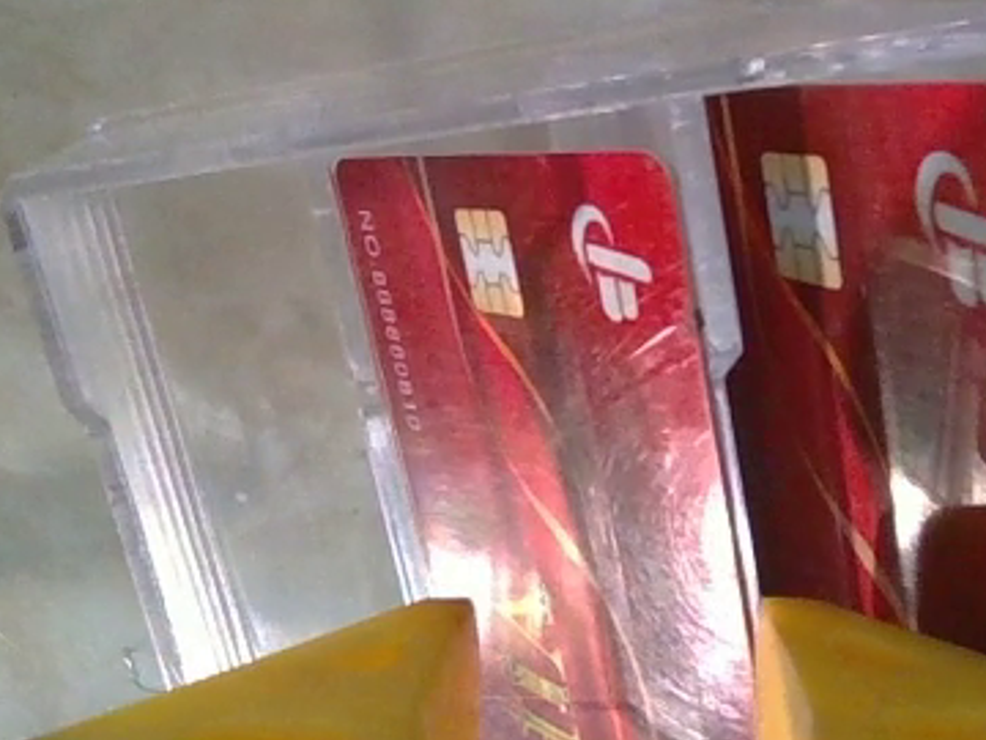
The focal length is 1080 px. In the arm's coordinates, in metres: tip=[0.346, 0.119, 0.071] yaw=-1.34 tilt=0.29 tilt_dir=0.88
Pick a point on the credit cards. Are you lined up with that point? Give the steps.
Credit cards: at (557, 426)
Spot straight below the gripper: (631, 609)
Gap right in the picture ≈ -0.008 m
Gap up in the picture ≈ 0.015 m
Picture right, in the arm's axes = (cos(yaw), sin(yaw)) = (cos(-1.34), sin(-1.34)) = (0.229, -0.973)
Picture up, in the arm's axes = (-sin(yaw), cos(yaw)) = (0.973, 0.229)
Move = gap right · picture right + gap up · picture up = -0.008 · (0.229, -0.973) + 0.015 · (0.973, 0.229) = (0.013, 0.011) m
New position = tip + move = (0.346, 0.119) + (0.013, 0.011) = (0.359, 0.130) m
Distance to move = √(0.013² + 0.011²) = 0.017 m
Lined up (within 0.02 m)? 0.017 < 0.02, so yes
